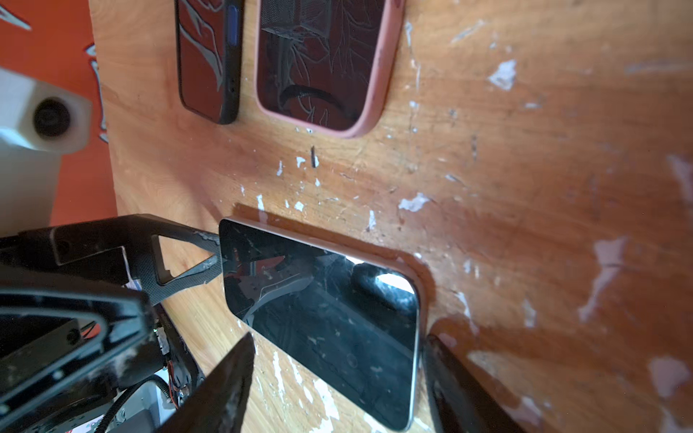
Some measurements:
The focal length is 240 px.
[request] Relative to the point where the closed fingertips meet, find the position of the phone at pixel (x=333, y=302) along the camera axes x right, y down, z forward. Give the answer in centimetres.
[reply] -0.2, -0.8, 2.3
